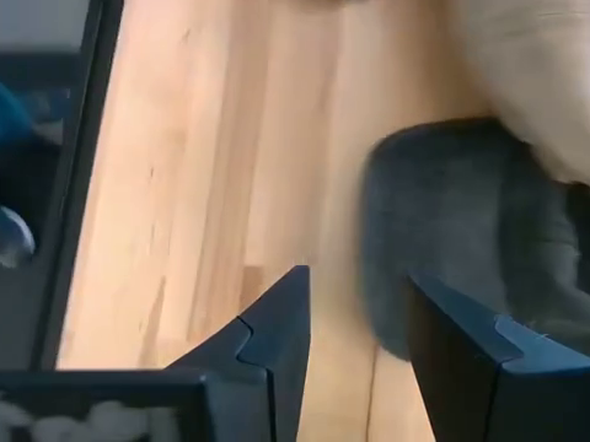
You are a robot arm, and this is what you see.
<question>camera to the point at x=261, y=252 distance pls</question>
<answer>From the lens, the point at x=261, y=252 is about 23.4 cm away.</answer>
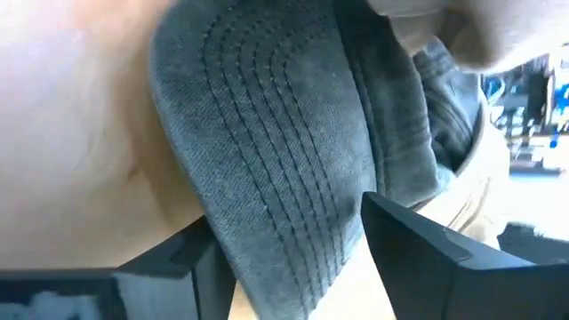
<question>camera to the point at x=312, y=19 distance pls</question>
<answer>From the lens, the point at x=312, y=19 is about 10.1 cm away.</answer>
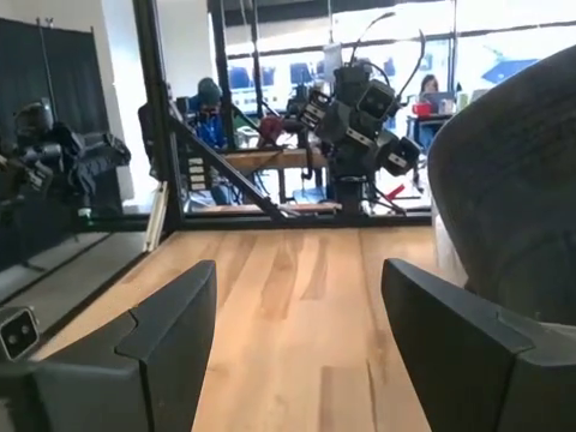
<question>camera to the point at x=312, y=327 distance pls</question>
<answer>From the lens, the point at x=312, y=327 is about 44.5 cm away.</answer>
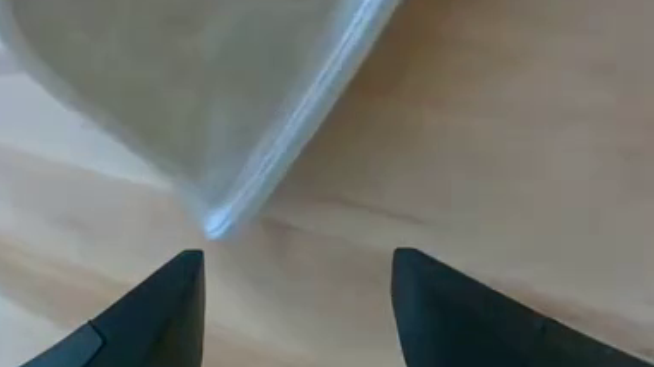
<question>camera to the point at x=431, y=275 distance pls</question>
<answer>From the lens, the point at x=431, y=275 is about 9.6 cm away.</answer>
